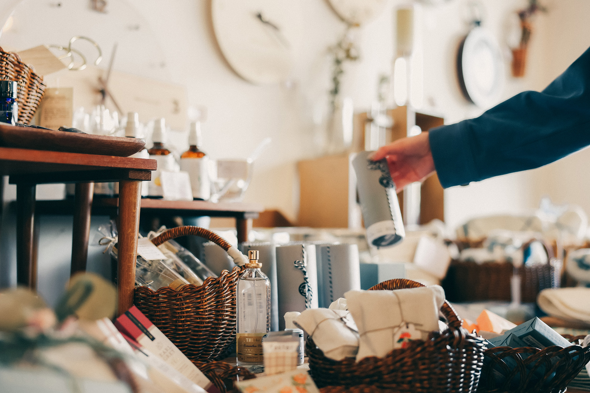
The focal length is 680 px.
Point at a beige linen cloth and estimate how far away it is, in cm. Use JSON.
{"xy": [393, 317], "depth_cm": 90.4}
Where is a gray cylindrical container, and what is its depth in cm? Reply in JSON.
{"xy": [378, 201], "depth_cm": 117.9}
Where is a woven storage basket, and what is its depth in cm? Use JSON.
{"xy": [194, 306], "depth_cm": 102.5}
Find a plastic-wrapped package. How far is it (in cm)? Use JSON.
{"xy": [160, 269], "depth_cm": 112.1}
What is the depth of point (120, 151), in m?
0.96
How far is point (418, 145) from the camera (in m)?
1.27
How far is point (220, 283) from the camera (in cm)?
104.5
